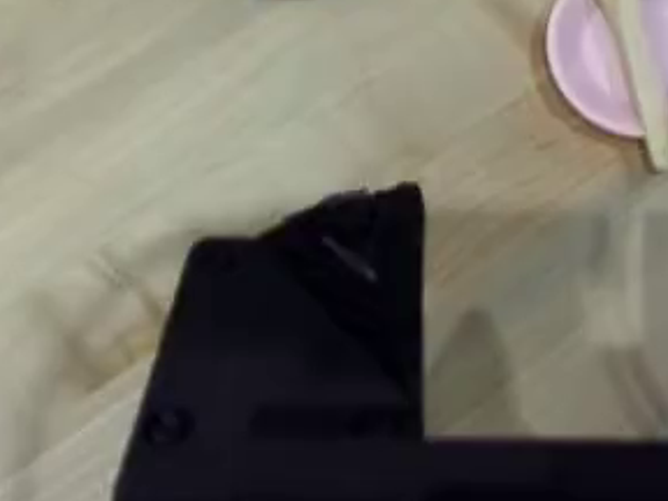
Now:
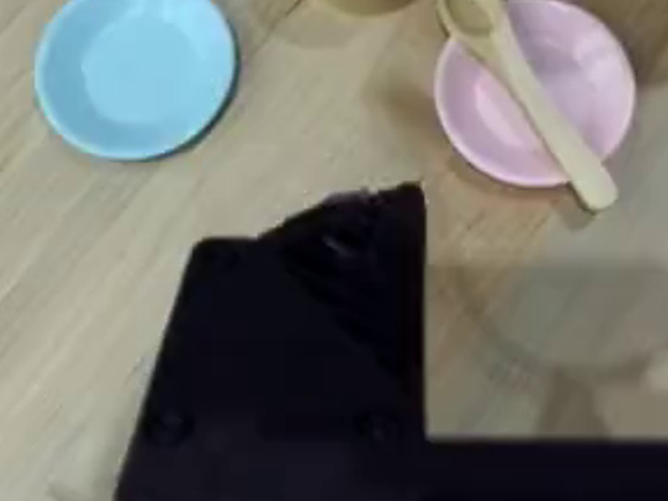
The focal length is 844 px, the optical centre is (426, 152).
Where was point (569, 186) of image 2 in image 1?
[642, 142]
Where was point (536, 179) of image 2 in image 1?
[615, 125]
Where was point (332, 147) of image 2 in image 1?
[442, 37]
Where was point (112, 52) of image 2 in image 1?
out of view
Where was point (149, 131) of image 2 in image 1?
out of view
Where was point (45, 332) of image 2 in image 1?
[138, 112]
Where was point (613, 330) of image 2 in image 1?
[638, 280]
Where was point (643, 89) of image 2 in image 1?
out of view
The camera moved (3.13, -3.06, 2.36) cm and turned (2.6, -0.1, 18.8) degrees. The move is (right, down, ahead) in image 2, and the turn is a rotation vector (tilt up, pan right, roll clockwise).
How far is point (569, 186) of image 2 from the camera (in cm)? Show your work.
Same point in image 1: (642, 142)
Lens distortion: small
With the camera's turn undone = (642, 142) rotated by (-2.6, 0.1, -18.8) degrees = (635, 110)
Shift in y = 110 − 186 = -76 px
Pixels from centre = 110 − 152 = -42 px
Depth = (focal length × move down − pixels from centre × move ahead) ÷ shift = (844 × (-3.06) − (-42) × 2.36) ÷ (-76) = (-2582.64 − (-99.12)) ÷ (-76) = -2483.52 ÷ (-76) = 32.7 cm
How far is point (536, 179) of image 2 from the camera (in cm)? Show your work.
Same point in image 1: (615, 125)
Lens distortion: small
With the camera's turn undone = (615, 125) rotated by (-2.6, 0.1, -18.8) degrees = (604, 103)
Shift in y = 103 − 179 = -76 px
Pixels from centre = 103 − 152 = -49 px
Depth = (focal length × move down − pixels from centre × move ahead) ÷ shift = (844 × (-3.06) − (-49) × 2.36) ÷ (-76) = (-2582.64 − (-115.64)) ÷ (-76) = -2467 ÷ (-76) = 32.5 cm
